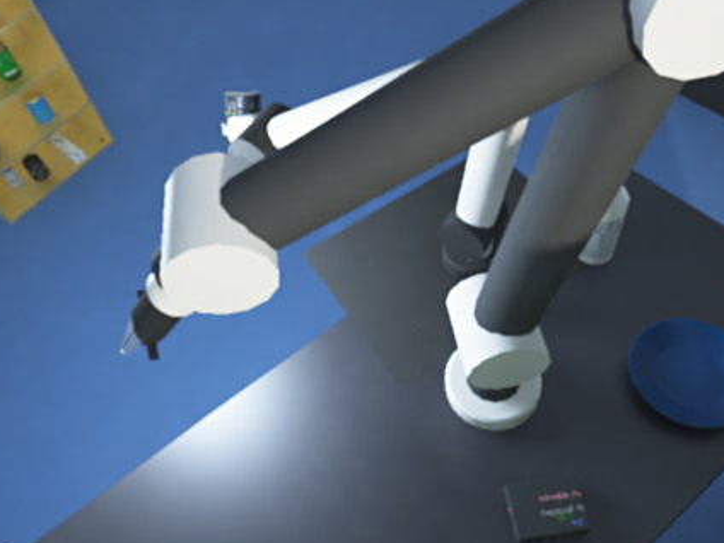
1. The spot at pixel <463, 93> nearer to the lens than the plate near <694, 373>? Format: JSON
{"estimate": true}
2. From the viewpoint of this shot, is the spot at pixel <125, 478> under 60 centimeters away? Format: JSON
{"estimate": false}
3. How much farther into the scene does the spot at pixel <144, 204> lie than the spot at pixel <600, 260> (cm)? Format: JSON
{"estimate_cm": 130.8}
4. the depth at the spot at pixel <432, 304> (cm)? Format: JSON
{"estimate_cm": 107.0}
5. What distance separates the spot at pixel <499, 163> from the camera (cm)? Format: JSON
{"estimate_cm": 85.8}
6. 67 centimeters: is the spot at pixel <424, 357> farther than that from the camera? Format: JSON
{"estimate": true}
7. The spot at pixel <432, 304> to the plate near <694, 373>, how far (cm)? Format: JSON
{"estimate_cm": 40.0}
